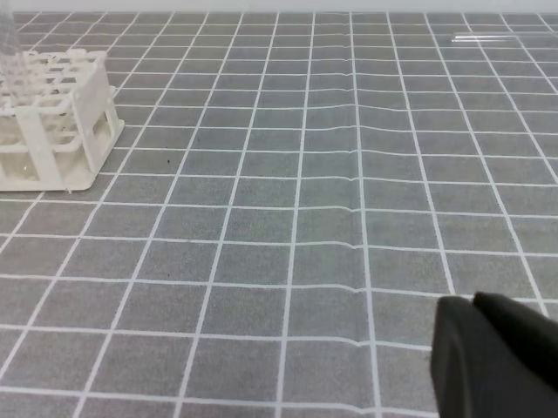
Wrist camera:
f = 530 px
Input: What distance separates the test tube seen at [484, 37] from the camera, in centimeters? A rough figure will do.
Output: Its depth is about 62 cm.
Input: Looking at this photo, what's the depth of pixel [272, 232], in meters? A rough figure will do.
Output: I'd say 0.35 m.
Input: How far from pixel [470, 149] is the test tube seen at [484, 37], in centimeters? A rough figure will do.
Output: My estimate is 26 cm.
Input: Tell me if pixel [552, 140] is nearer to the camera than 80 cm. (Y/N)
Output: Y
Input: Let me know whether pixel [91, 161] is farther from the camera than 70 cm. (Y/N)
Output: N
